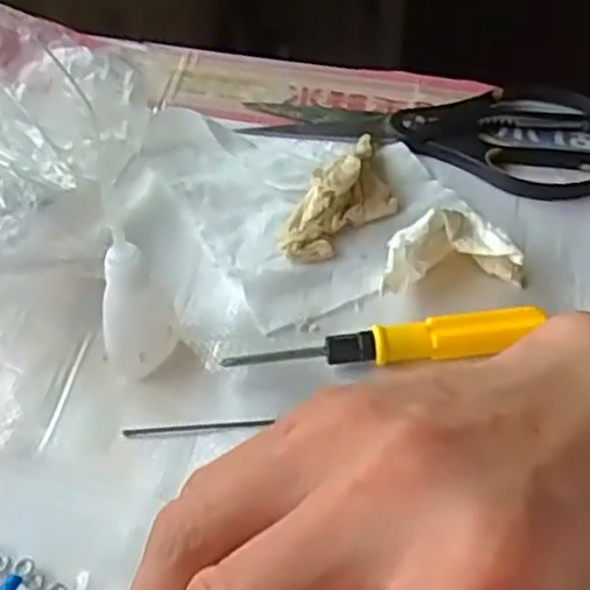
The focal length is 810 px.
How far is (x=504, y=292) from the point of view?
39.3cm

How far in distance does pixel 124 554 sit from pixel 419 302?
17.2cm

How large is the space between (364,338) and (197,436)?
82 millimetres

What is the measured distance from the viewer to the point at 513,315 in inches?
14.22

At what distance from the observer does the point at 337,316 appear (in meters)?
0.386

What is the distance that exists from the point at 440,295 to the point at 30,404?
19.3cm

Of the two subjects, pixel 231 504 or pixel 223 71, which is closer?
pixel 231 504

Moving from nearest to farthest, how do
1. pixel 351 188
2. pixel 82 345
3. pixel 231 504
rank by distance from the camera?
pixel 231 504 → pixel 82 345 → pixel 351 188

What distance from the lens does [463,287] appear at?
39.5 centimetres

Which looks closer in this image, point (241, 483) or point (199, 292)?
point (241, 483)

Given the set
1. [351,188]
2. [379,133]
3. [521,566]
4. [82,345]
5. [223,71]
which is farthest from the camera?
[223,71]

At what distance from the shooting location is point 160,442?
344mm

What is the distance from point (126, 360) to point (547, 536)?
23.0 cm

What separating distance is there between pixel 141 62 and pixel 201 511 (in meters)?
0.433

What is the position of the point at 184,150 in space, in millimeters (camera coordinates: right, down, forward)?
(-64, -84, 468)

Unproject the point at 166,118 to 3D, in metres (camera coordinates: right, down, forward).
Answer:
(-0.076, -0.105, 0.474)

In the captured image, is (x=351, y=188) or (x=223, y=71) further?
(x=223, y=71)

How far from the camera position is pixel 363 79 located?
1.728 ft

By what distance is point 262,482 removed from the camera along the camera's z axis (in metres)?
0.183

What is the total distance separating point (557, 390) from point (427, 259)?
19.4cm

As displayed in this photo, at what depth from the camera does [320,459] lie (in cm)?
18.0

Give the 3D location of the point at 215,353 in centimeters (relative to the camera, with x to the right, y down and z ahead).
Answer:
(-3.6, 2.6, 37.5)

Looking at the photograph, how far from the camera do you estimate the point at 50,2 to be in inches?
48.69
